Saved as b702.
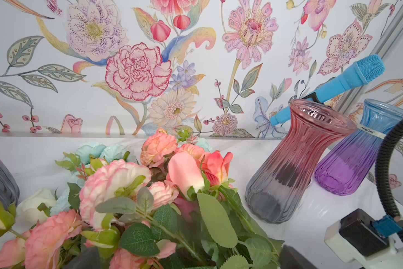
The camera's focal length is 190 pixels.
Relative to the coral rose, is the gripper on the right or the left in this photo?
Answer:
Right
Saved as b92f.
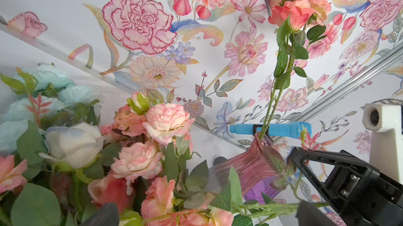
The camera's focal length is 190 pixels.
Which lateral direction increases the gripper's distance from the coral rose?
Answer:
Right
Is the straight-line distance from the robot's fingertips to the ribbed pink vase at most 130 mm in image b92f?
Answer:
No
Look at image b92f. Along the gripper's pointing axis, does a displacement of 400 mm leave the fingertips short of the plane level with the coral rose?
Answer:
No
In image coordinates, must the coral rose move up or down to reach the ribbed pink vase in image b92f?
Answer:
Down
